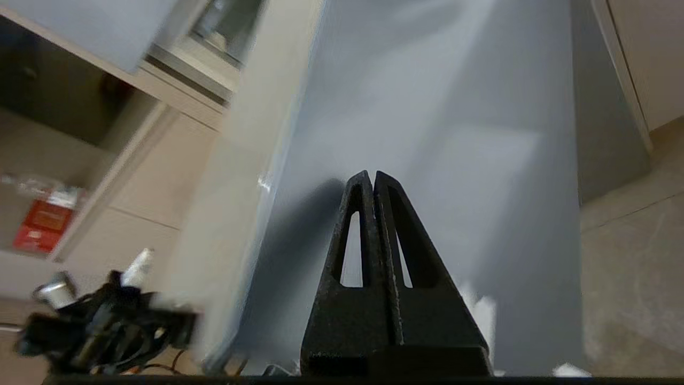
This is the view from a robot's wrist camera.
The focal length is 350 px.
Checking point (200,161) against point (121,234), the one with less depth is point (200,161).
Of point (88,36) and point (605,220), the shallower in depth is point (88,36).
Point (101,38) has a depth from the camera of 51.7 cm.
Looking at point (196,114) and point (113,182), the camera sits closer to point (196,114).
